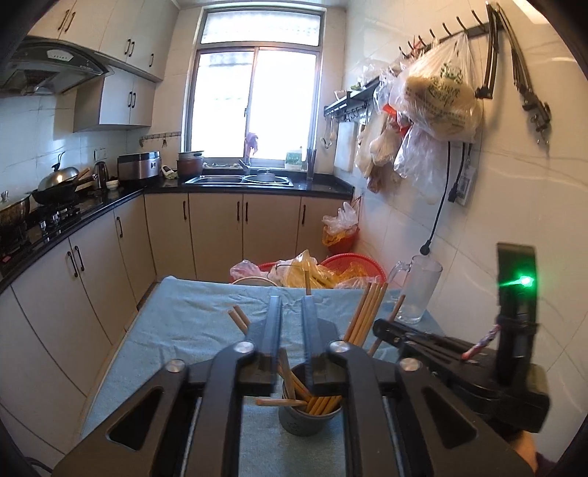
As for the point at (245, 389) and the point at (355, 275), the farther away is the point at (355, 275).
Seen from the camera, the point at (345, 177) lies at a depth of 1.58m.
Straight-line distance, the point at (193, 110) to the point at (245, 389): 2.23m.
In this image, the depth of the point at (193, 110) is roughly 1.66m.
